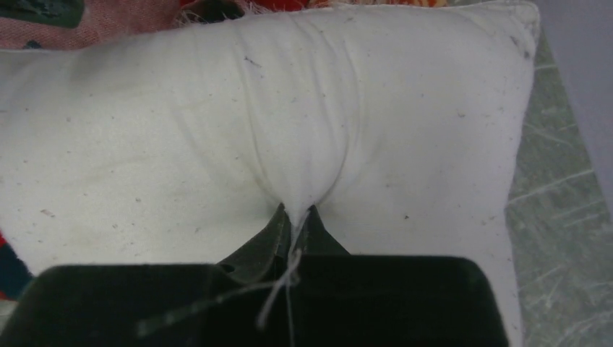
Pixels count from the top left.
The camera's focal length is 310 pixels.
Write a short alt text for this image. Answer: A black gripper pinching speckled white fabric into folds.
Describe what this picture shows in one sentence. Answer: Seen from close up, dark gripper jaws pinch a piece of white fabric with small dark specks, with colourful patterned cloth behind it and a grey-green streaked surface to the right.
Please compute the straight-line distance between the point at 180,145 and the point at 139,19. Measure in meters. Answer: It's about 0.185 meters.
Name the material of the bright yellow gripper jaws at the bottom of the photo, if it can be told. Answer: The jaws are black, not yellow; their material isn't clear.
